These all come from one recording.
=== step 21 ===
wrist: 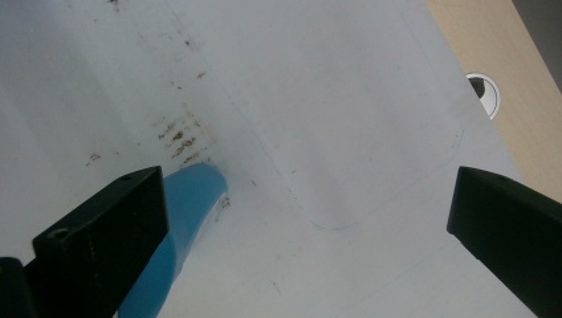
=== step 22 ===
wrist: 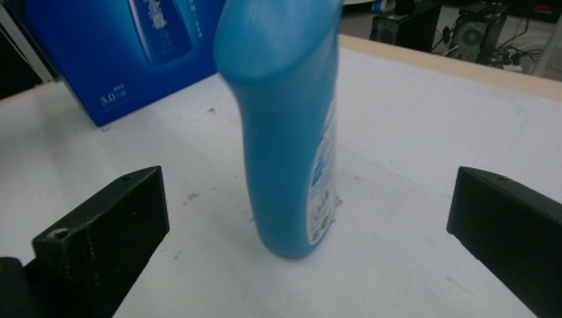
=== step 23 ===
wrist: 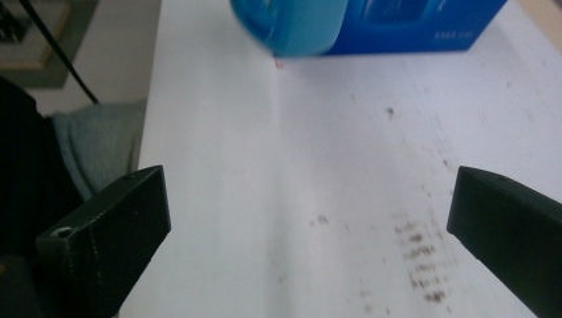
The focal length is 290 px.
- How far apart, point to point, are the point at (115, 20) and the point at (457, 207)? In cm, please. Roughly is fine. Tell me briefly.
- Just about 169 centimeters.
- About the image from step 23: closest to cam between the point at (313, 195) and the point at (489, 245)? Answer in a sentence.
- The point at (489, 245) is the nearer one.
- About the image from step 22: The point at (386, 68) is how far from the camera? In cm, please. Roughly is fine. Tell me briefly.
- About 40 centimeters from the camera.
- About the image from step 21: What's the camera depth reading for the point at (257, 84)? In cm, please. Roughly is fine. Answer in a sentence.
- It's about 27 centimeters away.
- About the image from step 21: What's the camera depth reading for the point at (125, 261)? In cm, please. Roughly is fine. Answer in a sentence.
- The point at (125, 261) sits about 7 centimeters away.
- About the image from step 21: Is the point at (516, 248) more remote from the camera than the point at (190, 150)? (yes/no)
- No.
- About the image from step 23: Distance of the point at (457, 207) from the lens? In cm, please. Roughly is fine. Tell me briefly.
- About 9 centimeters.
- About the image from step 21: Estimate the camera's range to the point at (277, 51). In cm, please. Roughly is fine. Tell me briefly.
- Roughly 27 centimeters from the viewpoint.
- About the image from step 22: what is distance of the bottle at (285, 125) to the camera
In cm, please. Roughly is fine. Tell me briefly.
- 13 centimeters or so.
